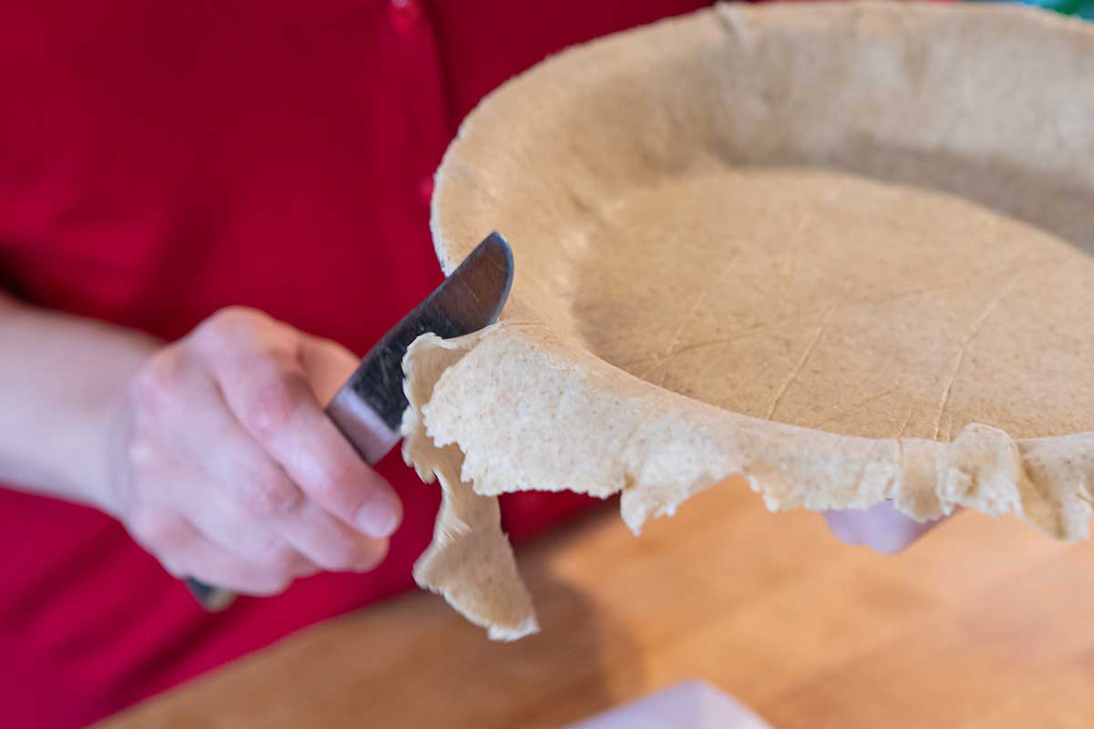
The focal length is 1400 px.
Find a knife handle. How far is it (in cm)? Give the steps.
Position in the image: (357, 437)
Opposite edges: (202, 606), (373, 411)
Size in the image = √((373 - 202)² + (606 - 411)²) = 259 px
Real size ≈ 10.2 cm
Distance from the camera = focal length · real size / size in the image = 1400 · 10.2 / 259 = 55.1 cm
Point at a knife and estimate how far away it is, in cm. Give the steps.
Position in the image: (385, 364)
Opposite edges: (201, 603), (507, 242)
Size in the image = √((507 - 201)² + (603 - 242)²) = 473 px
Real size ≈ 16.4 cm
Distance from the camera = focal length · real size / size in the image = 1400 · 16.4 / 473 = 48.5 cm
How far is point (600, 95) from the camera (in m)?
0.56
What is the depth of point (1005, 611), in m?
0.68
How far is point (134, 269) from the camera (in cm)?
69.8
